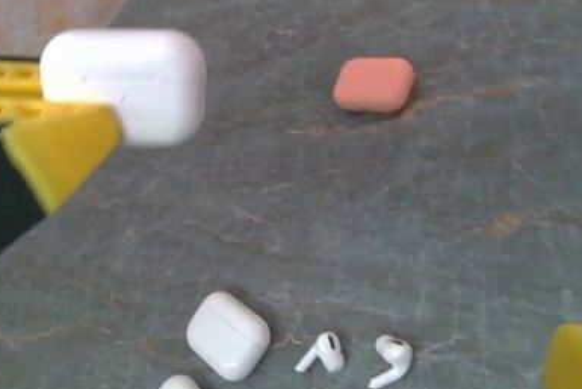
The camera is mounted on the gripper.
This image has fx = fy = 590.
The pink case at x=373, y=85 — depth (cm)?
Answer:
Roughly 44.2 centimeters
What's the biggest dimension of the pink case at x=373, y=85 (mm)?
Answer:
Roughly 61 millimeters
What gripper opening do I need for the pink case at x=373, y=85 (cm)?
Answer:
Roughly 4.3 centimeters
